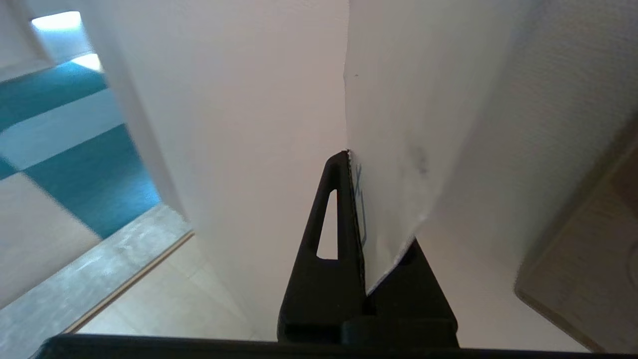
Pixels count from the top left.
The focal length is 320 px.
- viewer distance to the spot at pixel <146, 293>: 1.046 m
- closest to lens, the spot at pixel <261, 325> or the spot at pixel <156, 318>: the spot at pixel <261, 325>
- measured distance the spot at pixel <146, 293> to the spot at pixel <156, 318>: 0.103 m
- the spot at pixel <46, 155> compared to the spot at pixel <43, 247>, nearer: the spot at pixel <43, 247>
